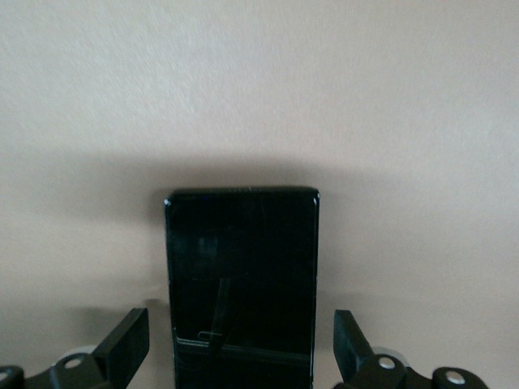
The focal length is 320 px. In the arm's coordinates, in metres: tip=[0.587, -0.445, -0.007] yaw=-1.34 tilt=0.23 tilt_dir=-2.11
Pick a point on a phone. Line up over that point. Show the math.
Phone: pixel (242, 243)
Going straight down, the gripper lands at: (242, 316)
Offset right in the picture ≈ -0.001 m
Offset up in the picture ≈ 0.049 m
Picture right, in the arm's axes = (cos(yaw), sin(yaw)) = (cos(-1.34), sin(-1.34)) = (0.229, -0.973)
Picture up, in the arm's axes = (-sin(yaw), cos(yaw)) = (0.973, 0.229)
Move = offset right · picture right + offset up · picture up = -0.001 · (0.229, -0.973) + 0.049 · (0.973, 0.229) = (0.047, 0.012) m
New position = tip + move = (0.587, -0.445) + (0.047, 0.012) = (0.634, -0.433) m
Distance to move = √(0.047² + 0.012²) = 0.049 m
Lined up already (within 0.02 m)? 0.049 ≥ 0.02, so no
